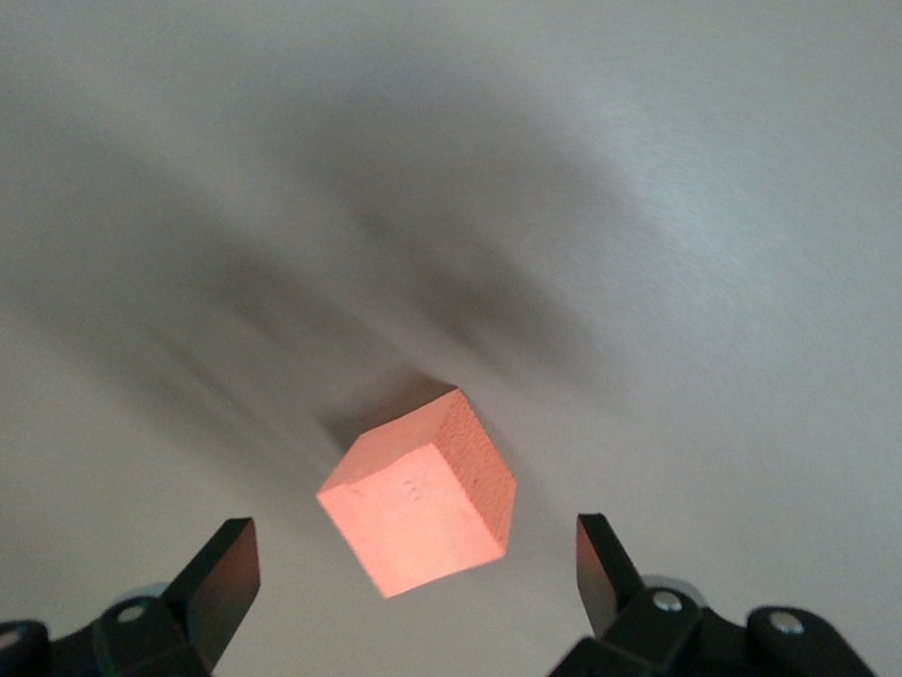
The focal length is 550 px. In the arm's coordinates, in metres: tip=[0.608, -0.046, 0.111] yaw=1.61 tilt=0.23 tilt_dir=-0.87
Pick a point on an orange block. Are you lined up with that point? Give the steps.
Orange block: at (417, 497)
Spot straight below the gripper: (475, 395)
Error right in the picture ~ -0.015 m
Error up in the picture ~ -0.020 m
Picture right, in the arm's axes = (cos(yaw), sin(yaw)) = (cos(1.61), sin(1.61)) = (-0.039, 0.999)
Picture up, in the arm's axes = (-sin(yaw), cos(yaw)) = (-0.999, -0.039)
Move = error right * picture right + error up * picture up = -0.015 * (-0.039, 0.999) + (-0.020) * (-0.999, -0.039) = (0.021, -0.014) m
Target = tip + move = (0.608, -0.046) + (0.021, -0.014) = (0.629, -0.060) m
Distance to move = sqrt(0.021**2 + (-0.014)**2) = 0.025 m
Lined up (within 0.02 m)? 0.025 >= 0.02, so no
